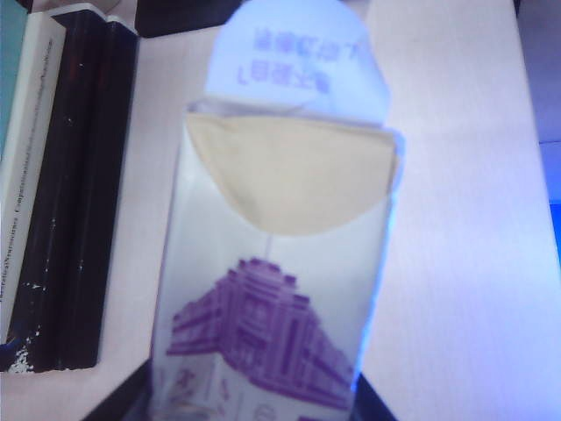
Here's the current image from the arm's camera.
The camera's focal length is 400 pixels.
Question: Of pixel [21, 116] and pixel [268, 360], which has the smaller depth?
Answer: Pixel [268, 360]

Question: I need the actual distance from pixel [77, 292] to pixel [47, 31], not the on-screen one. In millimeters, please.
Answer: 207 millimeters

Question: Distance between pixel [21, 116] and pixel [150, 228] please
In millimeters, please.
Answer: 122 millimeters

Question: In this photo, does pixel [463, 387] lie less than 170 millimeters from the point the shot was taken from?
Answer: No

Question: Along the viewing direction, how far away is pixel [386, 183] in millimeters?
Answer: 82 millimeters

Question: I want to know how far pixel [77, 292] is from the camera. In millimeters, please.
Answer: 293 millimeters

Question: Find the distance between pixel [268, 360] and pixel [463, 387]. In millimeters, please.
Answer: 204 millimeters

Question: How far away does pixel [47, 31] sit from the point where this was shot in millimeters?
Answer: 316 millimeters

